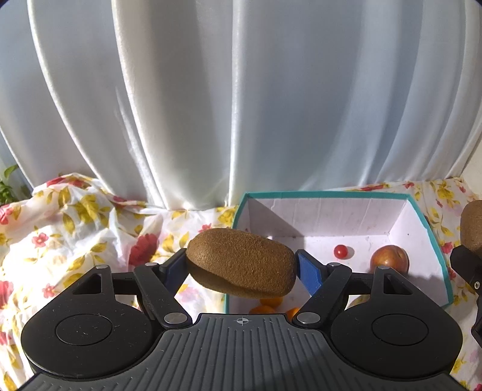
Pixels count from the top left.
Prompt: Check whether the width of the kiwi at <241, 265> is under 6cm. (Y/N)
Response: Y.

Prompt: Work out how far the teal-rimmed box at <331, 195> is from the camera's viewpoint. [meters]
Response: Roughly 0.331m from the viewpoint.

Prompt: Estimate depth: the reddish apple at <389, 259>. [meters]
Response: Somewhere near 0.284m.

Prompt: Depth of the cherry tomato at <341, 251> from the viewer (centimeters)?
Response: It's about 34.5cm away.

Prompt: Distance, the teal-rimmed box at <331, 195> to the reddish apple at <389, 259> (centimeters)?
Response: Best guess: 14.1cm.

